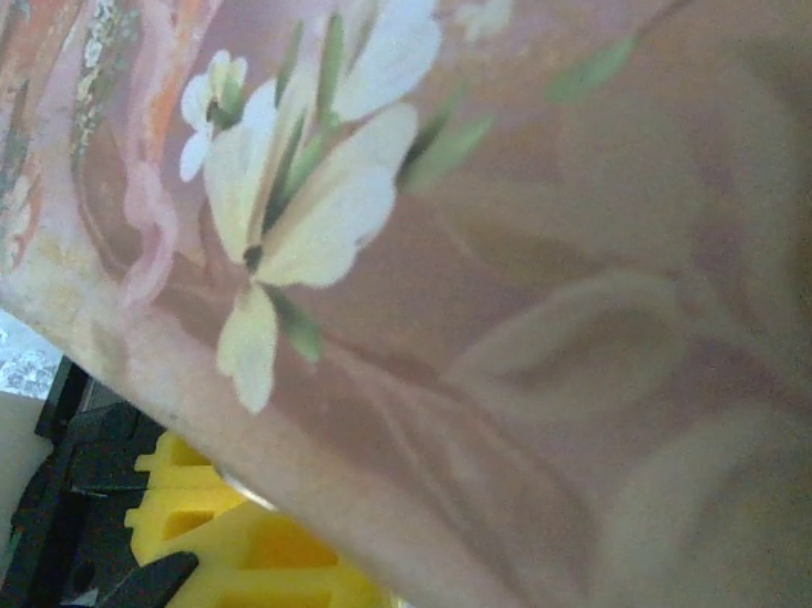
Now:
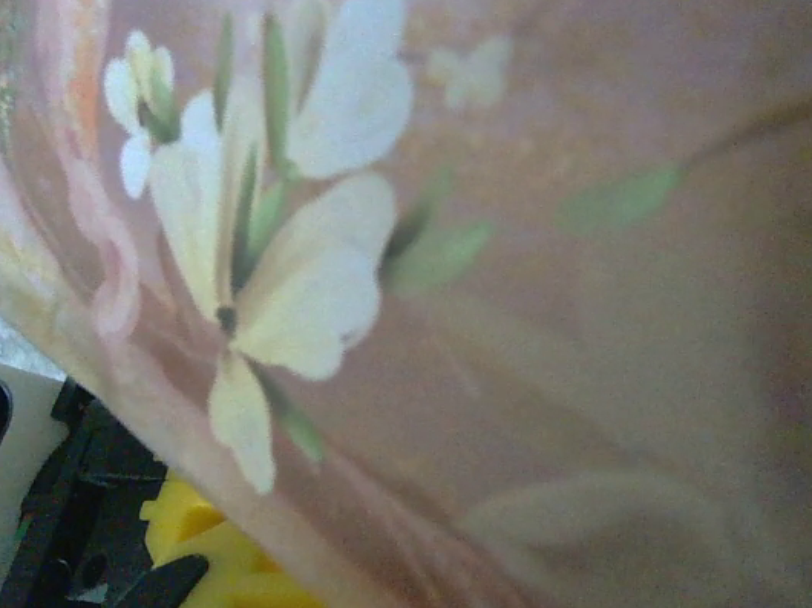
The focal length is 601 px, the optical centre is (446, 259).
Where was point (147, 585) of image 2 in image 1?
on the gripper
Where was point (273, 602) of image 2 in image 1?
on the gripper
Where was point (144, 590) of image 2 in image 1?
on the gripper
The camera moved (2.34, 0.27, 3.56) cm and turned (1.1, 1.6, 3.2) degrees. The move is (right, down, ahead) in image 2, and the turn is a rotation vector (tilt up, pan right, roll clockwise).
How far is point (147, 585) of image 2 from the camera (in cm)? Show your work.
Same point in image 1: it moves with the camera, so can't triangulate
Depth ≈ 5.9 cm
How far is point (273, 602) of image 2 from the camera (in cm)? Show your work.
Same point in image 1: it moves with the camera, so can't triangulate
Depth ≈ 5.9 cm
